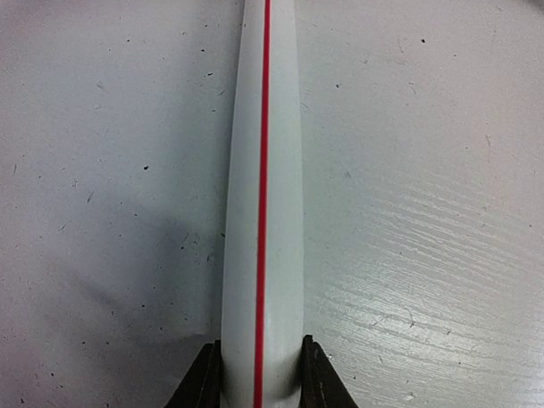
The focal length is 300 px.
Q: depth from camera for the point at x=161, y=311
Give it in millimeters.
A: 102 mm.
Q: What's the distance to the point at x=423, y=118 from the camera position? Give it in millimeters.
A: 124 mm.
Q: Is the point at x=149, y=124 more than 300 mm from where the picture was taken? Write 1 for yes and 0 for no.
A: 0
